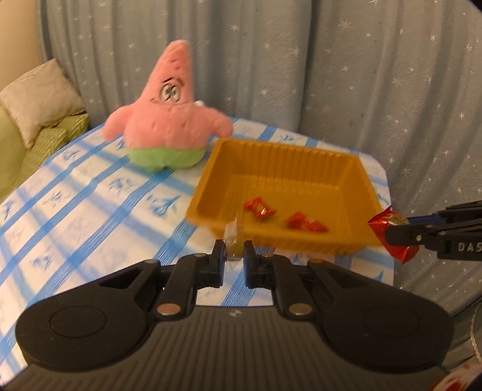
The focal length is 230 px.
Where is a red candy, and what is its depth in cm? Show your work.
Pixel: (298, 222)
Edge pixels: (286, 219), (321, 223)
Size in pixels = sqrt((321 - 286)^2 + (223 - 219)^2) = 35 px
Actual size ≈ 5.2 cm
Depth = focal length * actual size / size in pixels = 230 * 5.2 / 35 = 34.2 cm
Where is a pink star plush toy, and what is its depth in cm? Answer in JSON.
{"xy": [166, 130], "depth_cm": 35.2}
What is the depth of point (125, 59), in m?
0.712
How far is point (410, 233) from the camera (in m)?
0.152
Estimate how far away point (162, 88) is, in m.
0.357
